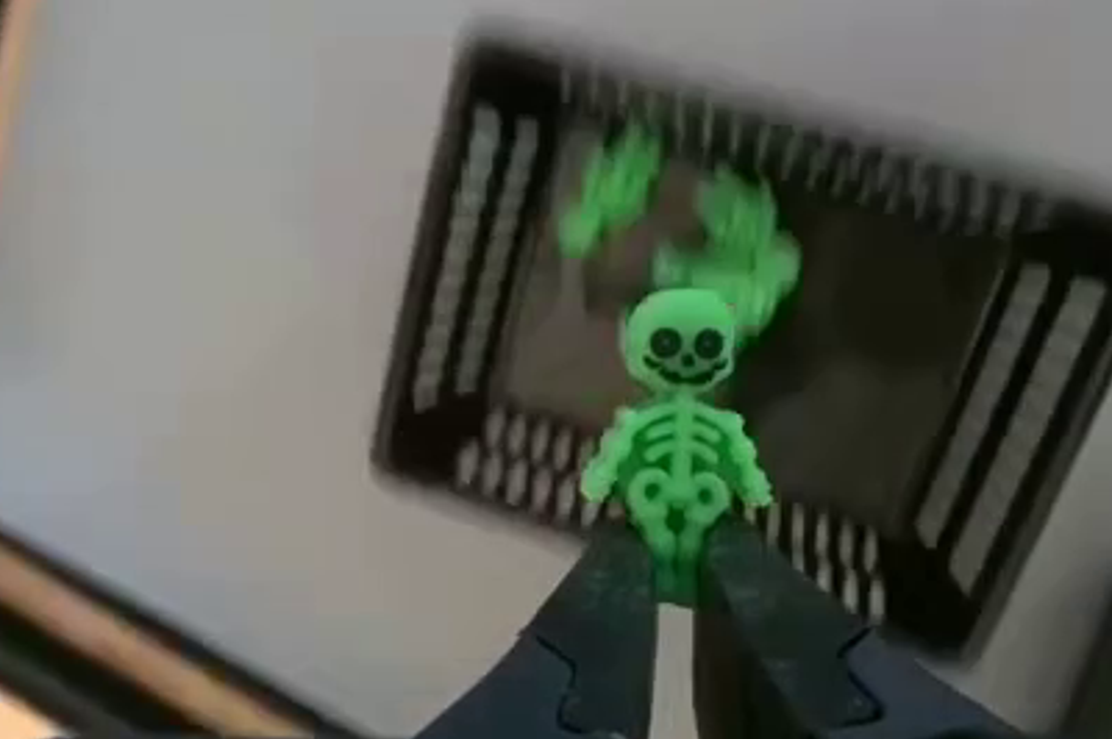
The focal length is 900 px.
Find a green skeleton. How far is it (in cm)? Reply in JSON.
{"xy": [676, 462], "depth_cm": 10.1}
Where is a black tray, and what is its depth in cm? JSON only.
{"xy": [929, 365], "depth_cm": 23.9}
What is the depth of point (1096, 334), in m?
0.185
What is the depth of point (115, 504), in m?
0.312
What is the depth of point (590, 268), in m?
0.253
